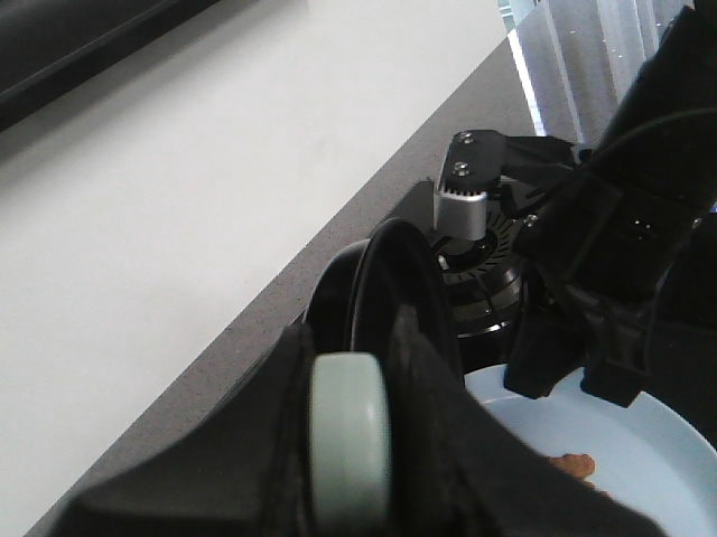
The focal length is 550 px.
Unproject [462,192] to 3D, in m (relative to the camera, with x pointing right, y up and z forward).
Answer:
(0.047, 0.023, 0.249)

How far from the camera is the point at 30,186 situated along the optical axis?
0.495m

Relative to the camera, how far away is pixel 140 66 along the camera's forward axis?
0.553 meters

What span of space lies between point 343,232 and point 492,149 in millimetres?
487

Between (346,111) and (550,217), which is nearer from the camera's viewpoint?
(550,217)

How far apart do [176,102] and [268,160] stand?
0.426 ft

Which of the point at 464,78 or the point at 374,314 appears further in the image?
the point at 464,78

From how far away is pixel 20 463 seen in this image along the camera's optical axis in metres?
0.512

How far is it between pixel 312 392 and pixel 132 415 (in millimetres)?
565

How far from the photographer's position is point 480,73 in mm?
953

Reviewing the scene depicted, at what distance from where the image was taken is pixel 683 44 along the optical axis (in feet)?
0.703

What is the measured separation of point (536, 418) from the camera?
333 mm

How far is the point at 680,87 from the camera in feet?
0.710

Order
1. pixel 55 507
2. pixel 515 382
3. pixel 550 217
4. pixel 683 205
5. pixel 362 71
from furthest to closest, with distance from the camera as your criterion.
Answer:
pixel 362 71 > pixel 55 507 > pixel 515 382 > pixel 550 217 > pixel 683 205

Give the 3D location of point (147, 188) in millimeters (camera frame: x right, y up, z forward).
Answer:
(-219, 57, 569)

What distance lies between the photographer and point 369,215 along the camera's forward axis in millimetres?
741

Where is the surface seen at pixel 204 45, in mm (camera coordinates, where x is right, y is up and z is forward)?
(-168, 215, 598)

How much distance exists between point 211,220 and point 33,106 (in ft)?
0.721

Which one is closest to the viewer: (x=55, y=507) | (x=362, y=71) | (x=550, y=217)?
(x=550, y=217)

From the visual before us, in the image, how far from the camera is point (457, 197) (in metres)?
0.247

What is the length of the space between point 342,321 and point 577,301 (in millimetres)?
125

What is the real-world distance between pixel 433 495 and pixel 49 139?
1.751 feet

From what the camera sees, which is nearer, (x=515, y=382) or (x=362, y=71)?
(x=515, y=382)
